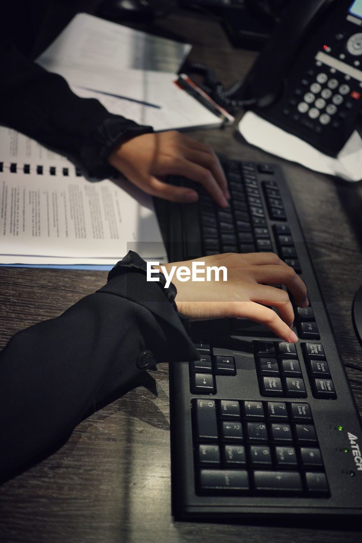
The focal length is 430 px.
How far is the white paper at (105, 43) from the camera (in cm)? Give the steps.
Endpoints: (48, 47), (191, 49)
Real span ≈ 31.5 cm
Span in pixels = sqrt((191 - 48)^2 + (49 - 47)^2) = 143 px
Depth = focal length * real span / span in pixels = 430 * 31.5 / 143 = 94.7 cm
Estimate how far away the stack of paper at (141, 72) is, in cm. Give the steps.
Endpoints: (46, 50), (222, 123)
Real span ≈ 39.6 cm
Span in pixels = sqrt((222 - 46)^2 + (123 - 50)^2) = 191 px
Depth = focal length * real span / span in pixels = 430 * 39.6 / 191 = 89.2 cm
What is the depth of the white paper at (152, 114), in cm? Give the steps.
Endpoints: (73, 83), (224, 122)
Real span ≈ 29.8 cm
Span in pixels = sqrt((224 - 73)^2 + (122 - 83)^2) = 156 px
Depth = focal length * real span / span in pixels = 430 * 29.8 / 156 = 82.1 cm
